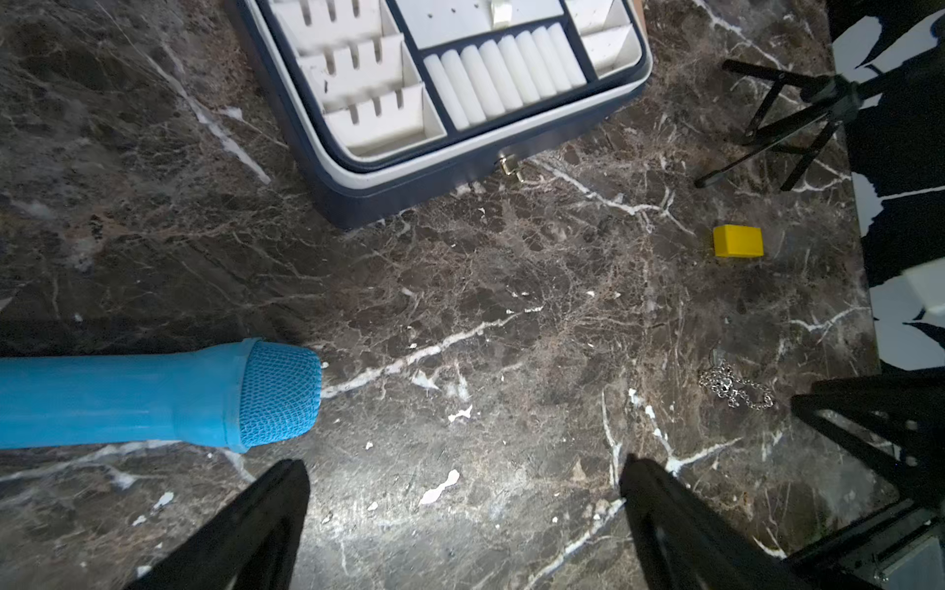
**Question:** Taking the top-left corner as the origin, which would have the minimum y pixel coordinate, the small yellow block located at (736, 238) or the blue microphone located at (237, 396)?
**Answer:** the small yellow block

**Question:** If a photographer sorted just the small yellow block located at (736, 238) and the blue microphone located at (237, 396) into near and far layers, would the blue microphone located at (237, 396) go in the foreground or the background?
**Answer:** the foreground

**Question:** Reading this photo left to right like a line of text, which comes first, the blue microphone located at (237, 396) or the small yellow block located at (736, 238)?
**Answer:** the blue microphone

**Question:** Name the side of the blue microphone located at (237, 396) where the small yellow block located at (736, 238) is, right or left.
**Answer:** right

**Question:** If the arm drove the camera straight at either of the small yellow block located at (736, 238) or the blue microphone located at (237, 396) at the same speed, which would leave more time to stop before impact?
**Answer:** the small yellow block

**Question:** With y measured upward from the image's bottom edge, which of the blue microphone located at (237, 396) or the small yellow block located at (736, 238) comes first when sorting by y ascending?
**Answer:** the blue microphone

